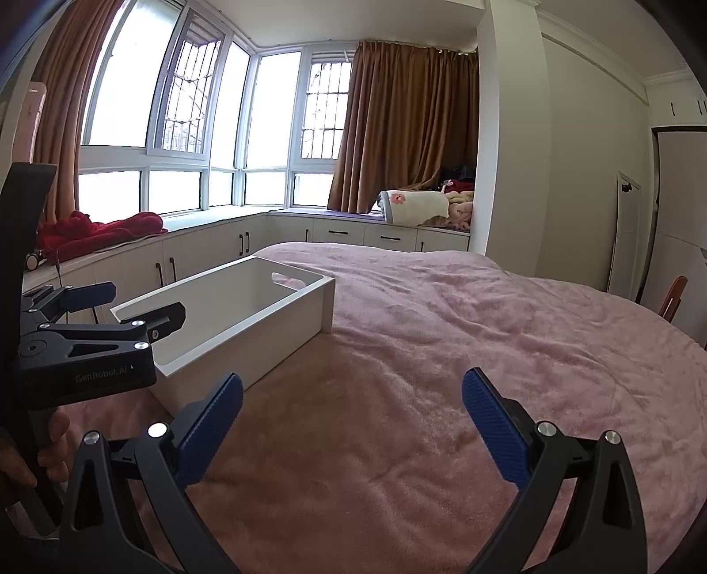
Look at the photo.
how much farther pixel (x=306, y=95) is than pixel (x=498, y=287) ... 150.3 centimeters
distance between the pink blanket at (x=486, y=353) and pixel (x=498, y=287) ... 24.3 centimeters
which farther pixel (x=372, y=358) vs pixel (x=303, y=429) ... pixel (x=372, y=358)
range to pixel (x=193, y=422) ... 7.0 centimeters
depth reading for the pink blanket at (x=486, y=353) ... 40.4 centimeters
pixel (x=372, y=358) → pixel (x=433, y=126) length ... 215.3 centimeters
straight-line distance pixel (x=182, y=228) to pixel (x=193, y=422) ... 117.2 centimeters
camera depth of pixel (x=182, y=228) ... 97.1 centimeters
